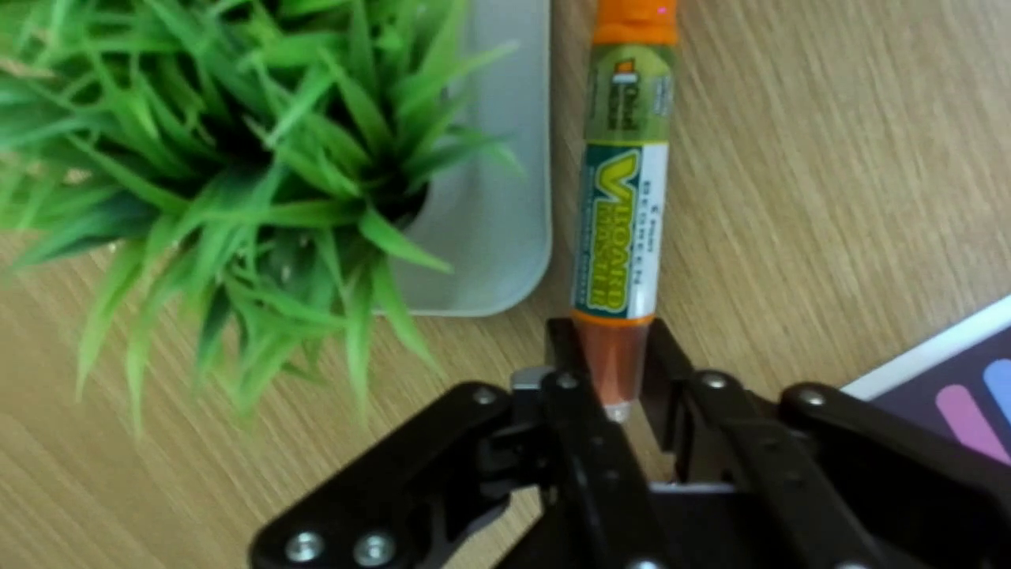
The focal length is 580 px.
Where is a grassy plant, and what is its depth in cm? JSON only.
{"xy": [233, 206], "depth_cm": 10.5}
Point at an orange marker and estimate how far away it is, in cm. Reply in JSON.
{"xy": [629, 103], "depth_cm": 13.6}
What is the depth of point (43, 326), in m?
0.20
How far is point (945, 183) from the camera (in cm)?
15.2
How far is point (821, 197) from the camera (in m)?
0.16
